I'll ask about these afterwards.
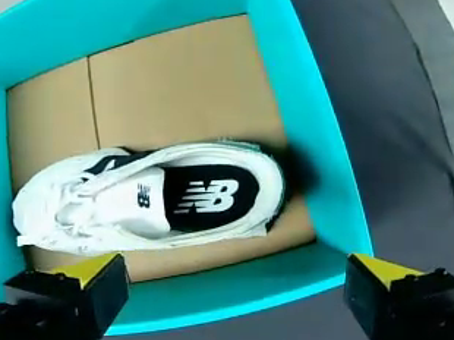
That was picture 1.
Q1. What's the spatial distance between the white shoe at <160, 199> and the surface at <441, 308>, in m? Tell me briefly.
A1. Somewhere around 0.205 m.

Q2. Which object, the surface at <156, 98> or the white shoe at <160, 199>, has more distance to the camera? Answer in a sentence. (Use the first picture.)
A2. My answer is the surface at <156, 98>.

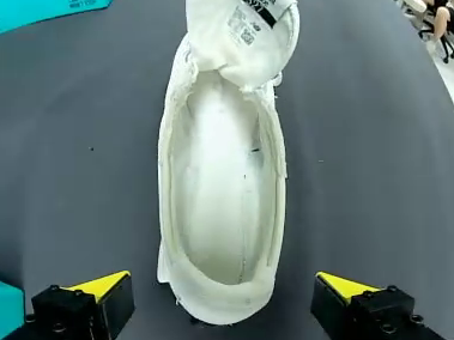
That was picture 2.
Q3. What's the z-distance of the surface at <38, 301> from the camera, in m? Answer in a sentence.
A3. That's 0.055 m.

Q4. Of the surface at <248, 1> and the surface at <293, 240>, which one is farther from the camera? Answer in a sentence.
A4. The surface at <293, 240> is the farther one.

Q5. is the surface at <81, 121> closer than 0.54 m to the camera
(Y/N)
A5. Y

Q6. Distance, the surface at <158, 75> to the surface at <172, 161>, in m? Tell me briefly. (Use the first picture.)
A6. About 0.136 m, straight-line.

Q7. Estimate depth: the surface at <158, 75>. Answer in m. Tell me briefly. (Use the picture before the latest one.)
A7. 0.340 m or so.

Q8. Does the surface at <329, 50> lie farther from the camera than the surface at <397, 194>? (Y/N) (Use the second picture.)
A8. Y

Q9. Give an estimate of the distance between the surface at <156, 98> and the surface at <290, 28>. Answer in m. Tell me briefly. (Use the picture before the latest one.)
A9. Estimated: 0.185 m.

